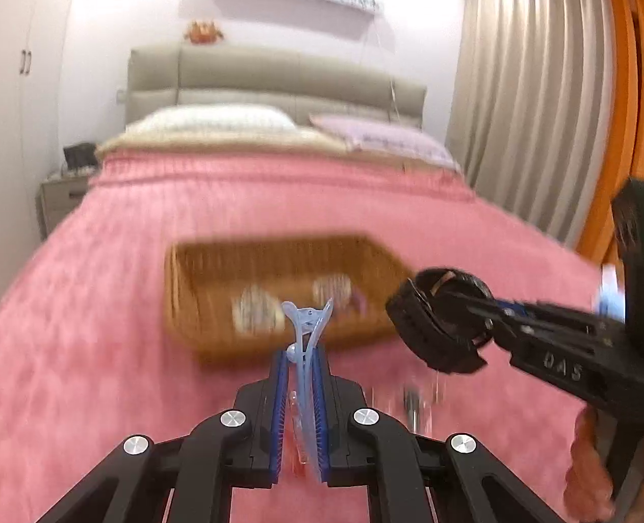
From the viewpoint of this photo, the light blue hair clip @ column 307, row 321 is 0.14 m away.
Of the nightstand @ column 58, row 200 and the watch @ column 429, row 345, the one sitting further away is the nightstand.
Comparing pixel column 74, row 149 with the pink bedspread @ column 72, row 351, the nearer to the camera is the pink bedspread @ column 72, row 351.
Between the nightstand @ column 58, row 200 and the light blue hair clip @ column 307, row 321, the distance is 1.78 m.
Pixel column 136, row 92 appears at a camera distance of 1.30 m.
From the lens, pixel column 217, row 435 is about 0.07 m away.
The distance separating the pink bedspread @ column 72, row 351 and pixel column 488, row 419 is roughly 0.43 m.
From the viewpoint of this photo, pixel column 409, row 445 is 0.07 m away.
